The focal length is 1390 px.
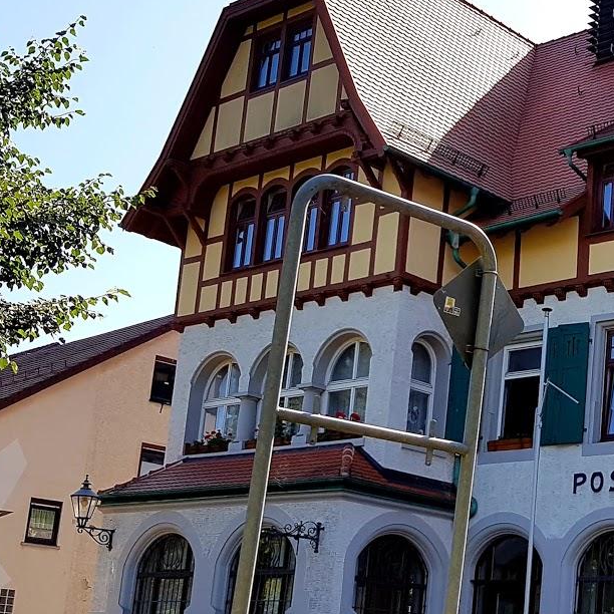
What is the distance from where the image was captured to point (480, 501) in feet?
74.4

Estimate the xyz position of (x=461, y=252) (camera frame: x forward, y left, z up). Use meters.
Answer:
(24.07, -2.67, 0.95)

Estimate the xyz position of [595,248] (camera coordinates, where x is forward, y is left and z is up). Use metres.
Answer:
(22.04, -4.56, 0.93)

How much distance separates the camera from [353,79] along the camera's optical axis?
2382 centimetres

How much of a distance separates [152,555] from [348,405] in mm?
4797

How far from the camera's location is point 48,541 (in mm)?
33688

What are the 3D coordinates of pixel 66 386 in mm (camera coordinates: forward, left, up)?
(34481, 5983, -1986)

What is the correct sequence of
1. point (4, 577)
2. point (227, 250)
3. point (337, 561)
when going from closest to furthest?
point (337, 561) → point (227, 250) → point (4, 577)

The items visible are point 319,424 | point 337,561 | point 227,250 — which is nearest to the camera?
point 319,424

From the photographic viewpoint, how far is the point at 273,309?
81.0 ft

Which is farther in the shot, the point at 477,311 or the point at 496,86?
the point at 496,86

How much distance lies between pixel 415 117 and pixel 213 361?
6046 millimetres

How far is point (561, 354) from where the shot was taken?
2211cm

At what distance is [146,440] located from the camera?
36.0 meters

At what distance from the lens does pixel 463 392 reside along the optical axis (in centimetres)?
2284

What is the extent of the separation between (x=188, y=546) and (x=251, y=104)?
8.36 meters

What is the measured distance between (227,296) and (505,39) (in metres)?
9.13

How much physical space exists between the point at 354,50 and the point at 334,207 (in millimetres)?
2816

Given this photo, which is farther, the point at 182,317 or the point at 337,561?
the point at 182,317

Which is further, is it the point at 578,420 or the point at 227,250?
the point at 227,250

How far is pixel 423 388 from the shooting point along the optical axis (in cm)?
2347

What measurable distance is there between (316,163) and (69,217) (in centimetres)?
1015

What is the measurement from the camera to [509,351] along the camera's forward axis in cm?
2344
